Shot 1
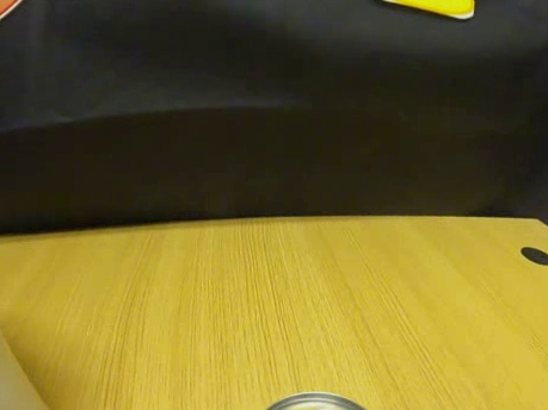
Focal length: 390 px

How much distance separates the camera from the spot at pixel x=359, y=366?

Approx. 10.7 in

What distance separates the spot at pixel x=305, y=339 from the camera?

Approx. 12.1 in

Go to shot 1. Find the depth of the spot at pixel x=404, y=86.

Approx. 17.0 in

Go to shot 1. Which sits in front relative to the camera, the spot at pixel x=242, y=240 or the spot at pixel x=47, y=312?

The spot at pixel x=47, y=312

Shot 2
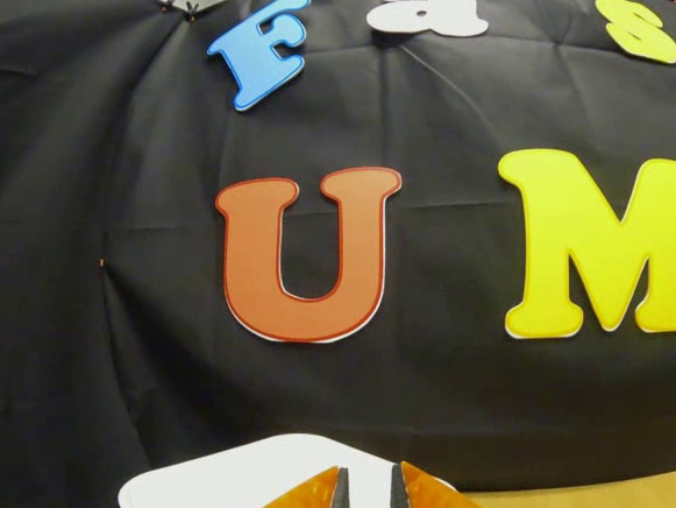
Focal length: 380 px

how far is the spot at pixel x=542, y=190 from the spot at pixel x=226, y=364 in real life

Approx. 22.5 in

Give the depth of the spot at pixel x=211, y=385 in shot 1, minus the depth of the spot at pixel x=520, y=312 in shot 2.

-7.7 in

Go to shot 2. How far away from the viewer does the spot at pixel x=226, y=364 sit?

Approx. 22.3 in

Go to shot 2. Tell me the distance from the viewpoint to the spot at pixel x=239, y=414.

Approx. 22.2 in

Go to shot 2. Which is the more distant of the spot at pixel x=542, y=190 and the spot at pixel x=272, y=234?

The spot at pixel x=272, y=234

